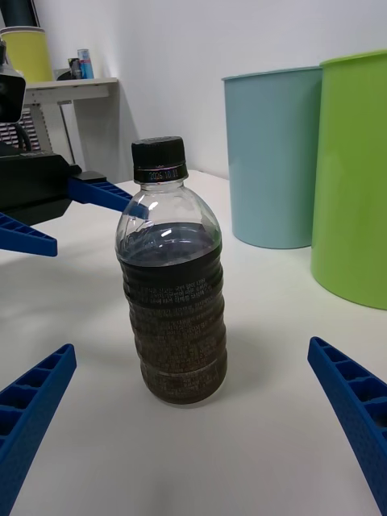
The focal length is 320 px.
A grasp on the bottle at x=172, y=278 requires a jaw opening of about 6 centimeters.
